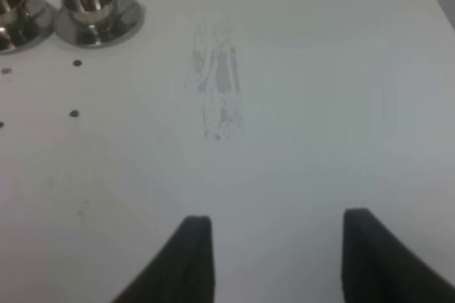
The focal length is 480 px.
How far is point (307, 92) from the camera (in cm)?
47.4
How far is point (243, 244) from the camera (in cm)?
37.1
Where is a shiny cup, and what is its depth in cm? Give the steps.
Pixel: (89, 1)
Opposite edges: (62, 5), (116, 5)
Size in the image = 116 - 62 = 54 px
True size ~ 5.5 cm
Distance = focal length * true size / size in the image = 480 * 5.5 / 54 = 48.9 cm
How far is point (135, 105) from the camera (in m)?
0.464
